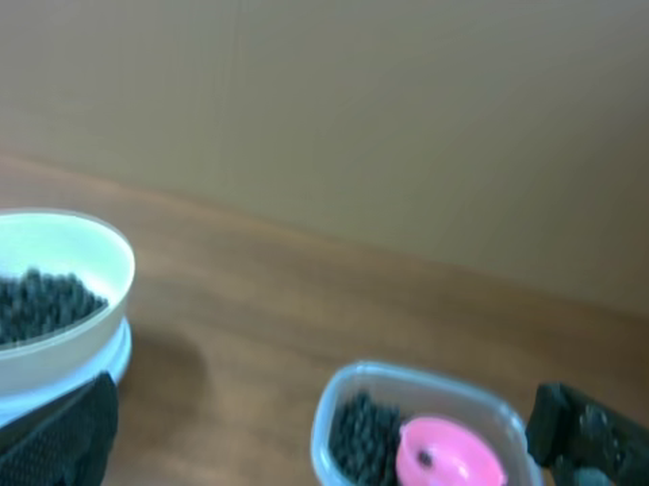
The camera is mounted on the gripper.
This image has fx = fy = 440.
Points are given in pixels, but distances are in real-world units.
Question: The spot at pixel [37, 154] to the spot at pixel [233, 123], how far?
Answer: Best guess: 32.8 centimeters.

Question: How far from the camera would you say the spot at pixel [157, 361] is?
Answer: I'd say 41.0 centimeters.

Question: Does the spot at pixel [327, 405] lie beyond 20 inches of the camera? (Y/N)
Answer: N.

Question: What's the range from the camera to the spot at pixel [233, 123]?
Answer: It's about 59.0 centimeters away.

